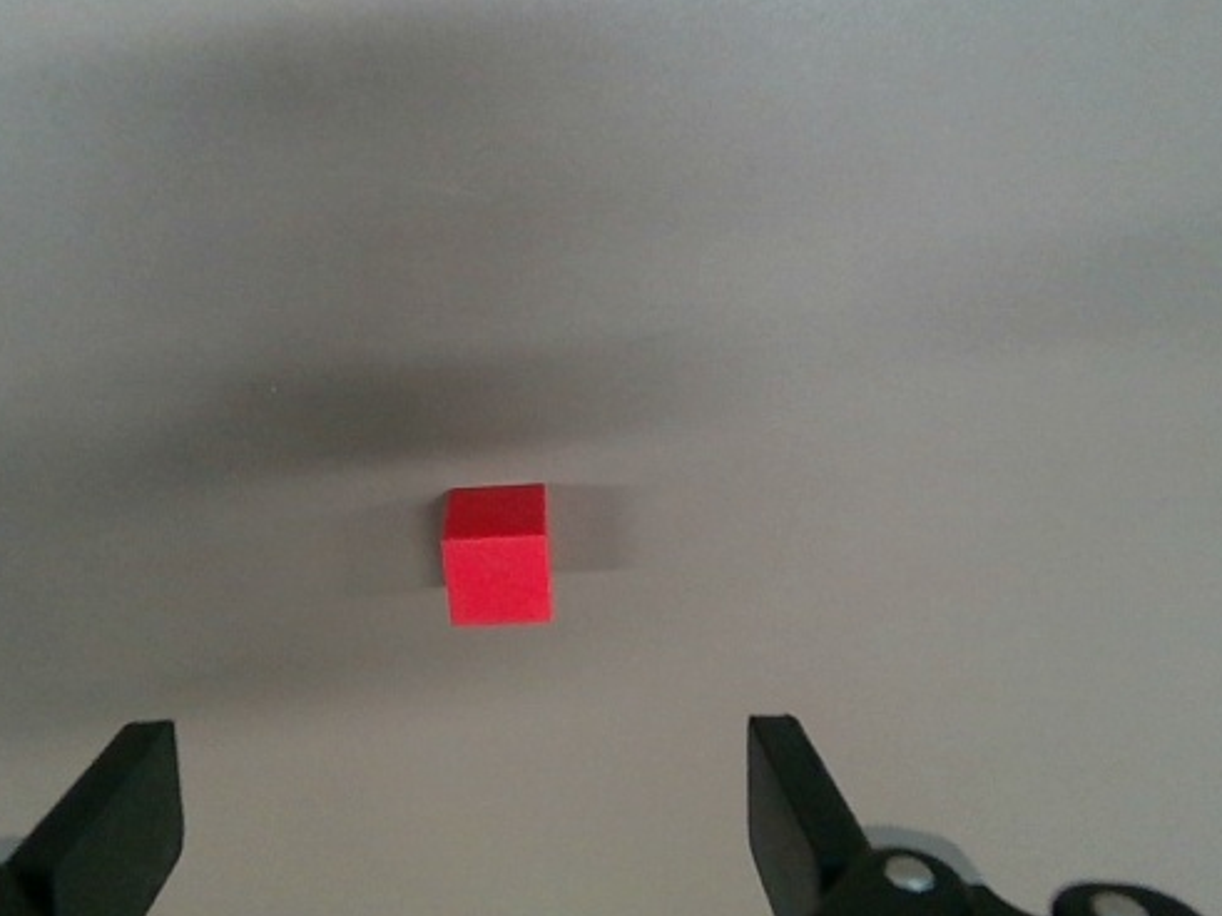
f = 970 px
Query: how wide is the red cube, more than 8 centimeters? Format: JSON
Result: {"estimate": false}
